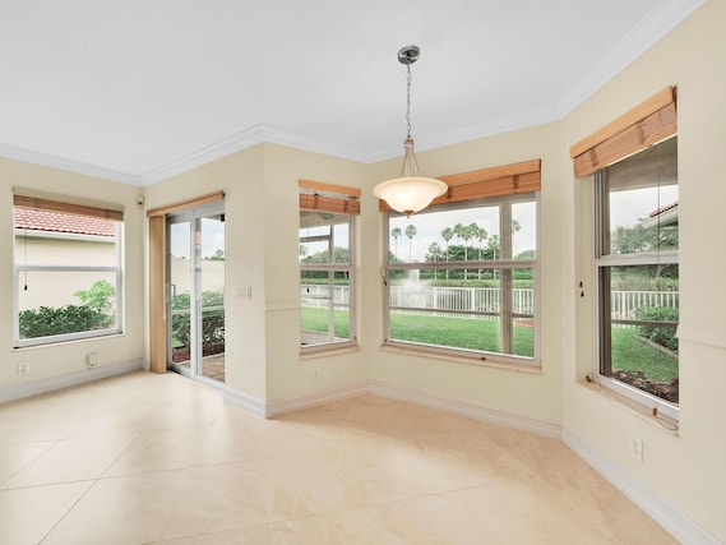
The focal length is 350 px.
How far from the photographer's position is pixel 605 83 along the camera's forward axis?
7.64 ft

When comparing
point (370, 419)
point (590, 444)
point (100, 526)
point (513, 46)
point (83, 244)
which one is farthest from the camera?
point (83, 244)

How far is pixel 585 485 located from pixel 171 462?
8.72 ft

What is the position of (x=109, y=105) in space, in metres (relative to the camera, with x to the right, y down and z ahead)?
(-1.94, -1.28, 2.58)

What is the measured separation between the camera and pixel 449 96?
8.63ft

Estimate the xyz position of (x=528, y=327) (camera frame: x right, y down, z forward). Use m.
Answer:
(1.41, 0.47, 3.08)

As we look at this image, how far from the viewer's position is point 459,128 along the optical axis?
3179 millimetres

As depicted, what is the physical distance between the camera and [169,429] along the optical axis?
2.84 m

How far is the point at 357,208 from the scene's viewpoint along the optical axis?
3.75 meters

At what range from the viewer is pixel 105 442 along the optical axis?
2.59 meters

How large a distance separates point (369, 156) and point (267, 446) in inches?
114

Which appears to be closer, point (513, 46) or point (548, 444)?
point (513, 46)

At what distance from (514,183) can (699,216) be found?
4.57ft

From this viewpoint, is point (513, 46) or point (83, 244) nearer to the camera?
point (513, 46)

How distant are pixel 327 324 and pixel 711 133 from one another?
306 centimetres

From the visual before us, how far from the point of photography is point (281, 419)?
3091 mm

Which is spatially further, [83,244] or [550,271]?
[83,244]

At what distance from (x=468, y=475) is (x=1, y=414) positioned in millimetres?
4044

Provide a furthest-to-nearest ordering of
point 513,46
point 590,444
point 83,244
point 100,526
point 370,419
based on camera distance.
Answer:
point 83,244 > point 370,419 > point 590,444 > point 513,46 > point 100,526

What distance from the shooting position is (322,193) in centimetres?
357

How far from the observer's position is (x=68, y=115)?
8.92 feet

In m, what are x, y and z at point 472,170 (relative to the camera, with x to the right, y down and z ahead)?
(0.97, -0.91, 3.19)

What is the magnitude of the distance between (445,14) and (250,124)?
1.85 metres
